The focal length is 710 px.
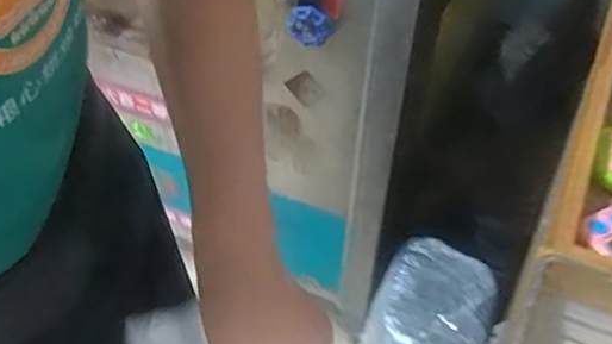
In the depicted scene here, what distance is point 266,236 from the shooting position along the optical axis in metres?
0.438

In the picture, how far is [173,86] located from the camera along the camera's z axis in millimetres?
436

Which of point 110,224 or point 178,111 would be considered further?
point 110,224

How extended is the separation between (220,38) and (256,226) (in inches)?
4.62

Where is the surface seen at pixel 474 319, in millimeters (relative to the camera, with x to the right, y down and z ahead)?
(239, 212, 1069)

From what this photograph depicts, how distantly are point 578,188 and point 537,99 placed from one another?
4.060 ft

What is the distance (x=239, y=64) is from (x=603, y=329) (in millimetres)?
288

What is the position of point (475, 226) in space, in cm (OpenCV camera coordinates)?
(28.0, 9.0, 123.7)

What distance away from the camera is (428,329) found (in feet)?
3.474

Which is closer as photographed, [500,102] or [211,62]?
[211,62]

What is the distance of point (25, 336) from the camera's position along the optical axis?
0.508m

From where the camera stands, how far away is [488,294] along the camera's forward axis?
1.099m

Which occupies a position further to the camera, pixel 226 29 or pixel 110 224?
pixel 110 224

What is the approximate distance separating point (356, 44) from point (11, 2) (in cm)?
70.6

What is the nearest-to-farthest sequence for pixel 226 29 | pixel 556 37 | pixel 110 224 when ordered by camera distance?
1. pixel 226 29
2. pixel 110 224
3. pixel 556 37

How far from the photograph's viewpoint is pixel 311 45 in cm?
91.7

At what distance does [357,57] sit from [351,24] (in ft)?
0.180

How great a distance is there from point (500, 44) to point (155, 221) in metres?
1.393

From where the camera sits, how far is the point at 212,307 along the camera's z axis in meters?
0.430

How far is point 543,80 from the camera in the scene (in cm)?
172.5

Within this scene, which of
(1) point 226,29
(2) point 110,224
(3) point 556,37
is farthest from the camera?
(3) point 556,37

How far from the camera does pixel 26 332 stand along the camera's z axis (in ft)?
1.665

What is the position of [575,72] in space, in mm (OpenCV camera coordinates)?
(606, -229, 1686)
